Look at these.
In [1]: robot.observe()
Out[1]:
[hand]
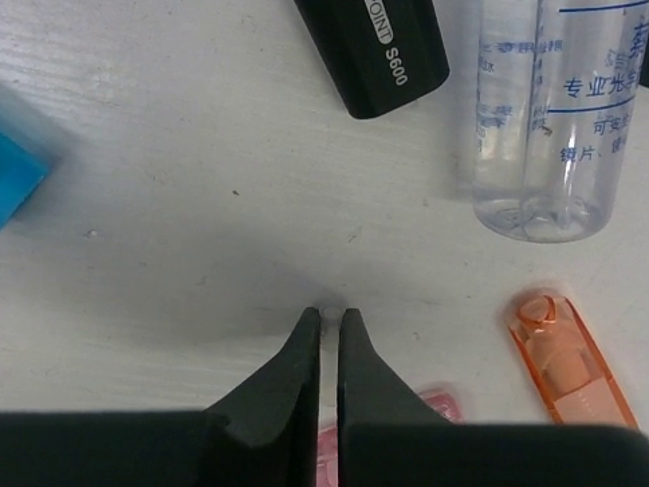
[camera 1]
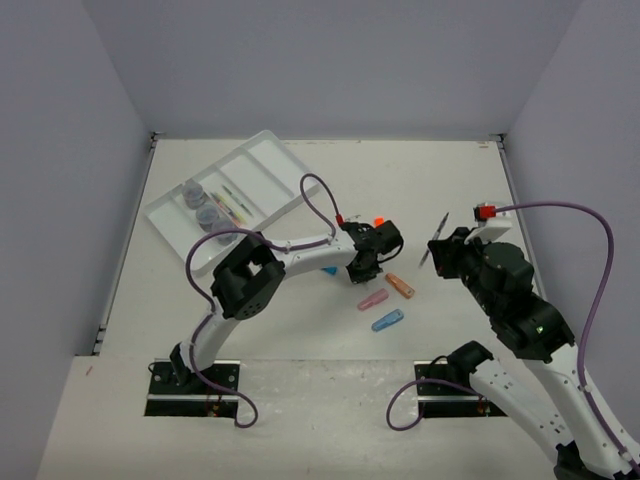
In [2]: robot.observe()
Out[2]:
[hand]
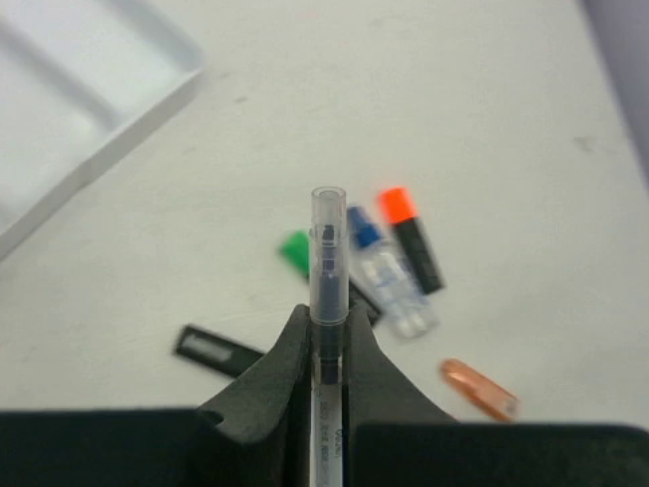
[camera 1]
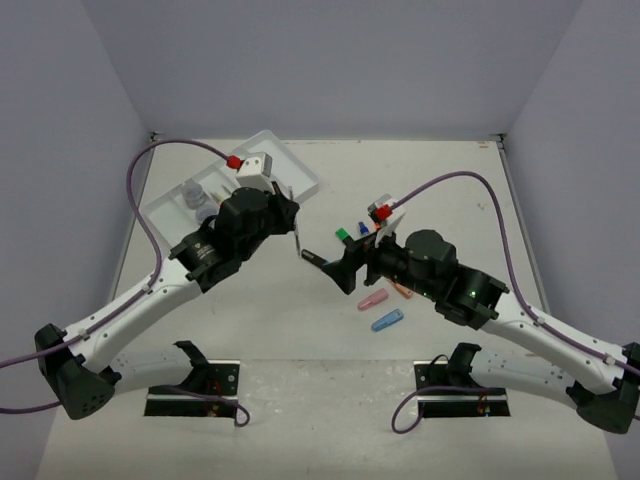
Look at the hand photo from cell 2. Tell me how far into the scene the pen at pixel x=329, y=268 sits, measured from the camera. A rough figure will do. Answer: ~130 mm
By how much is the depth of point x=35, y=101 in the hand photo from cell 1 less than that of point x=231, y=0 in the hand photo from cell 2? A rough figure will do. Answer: 404 mm
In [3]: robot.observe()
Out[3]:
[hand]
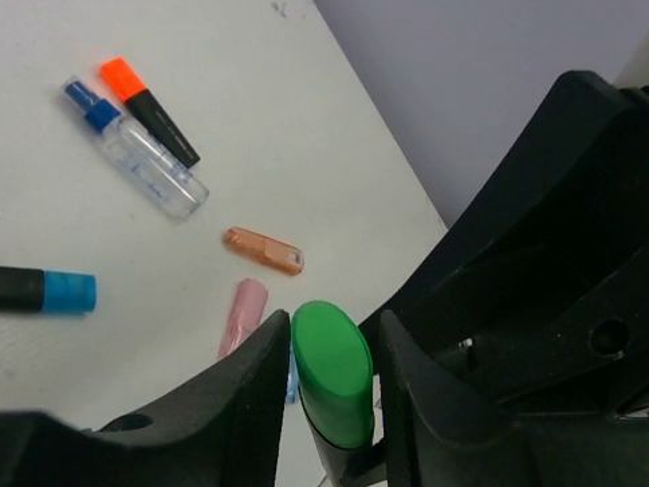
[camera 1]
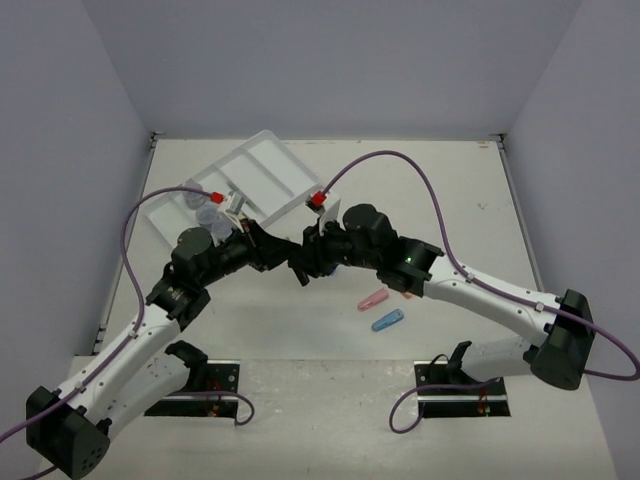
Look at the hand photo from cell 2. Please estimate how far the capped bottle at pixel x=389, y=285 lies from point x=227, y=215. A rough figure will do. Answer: ~152 mm
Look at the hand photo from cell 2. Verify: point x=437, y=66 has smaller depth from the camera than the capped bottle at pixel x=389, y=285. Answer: no
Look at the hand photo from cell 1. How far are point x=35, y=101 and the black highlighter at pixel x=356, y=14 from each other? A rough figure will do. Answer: ~70 mm
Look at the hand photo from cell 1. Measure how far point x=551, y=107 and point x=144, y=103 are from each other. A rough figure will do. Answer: ~86 mm
